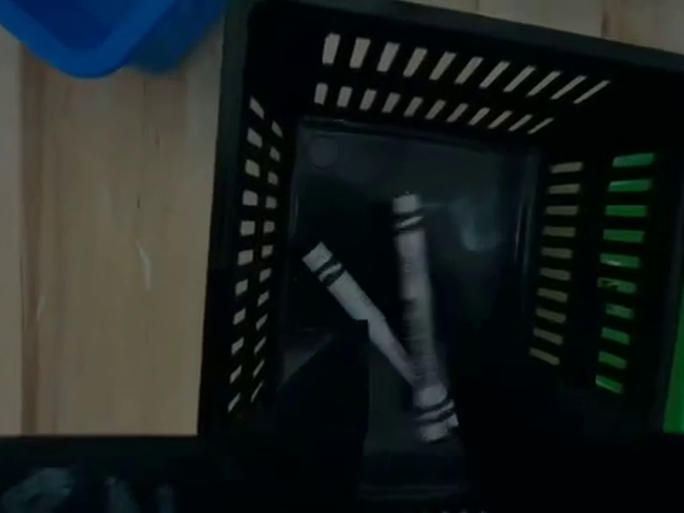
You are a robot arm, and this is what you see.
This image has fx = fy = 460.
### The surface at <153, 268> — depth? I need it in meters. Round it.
0.15 meters

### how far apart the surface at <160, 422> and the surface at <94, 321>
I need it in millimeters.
39 millimeters

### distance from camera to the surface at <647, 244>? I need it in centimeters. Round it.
11 centimeters

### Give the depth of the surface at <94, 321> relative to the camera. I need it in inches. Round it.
6 inches

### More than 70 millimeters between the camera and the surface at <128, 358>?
yes

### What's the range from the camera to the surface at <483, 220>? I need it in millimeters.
155 millimeters

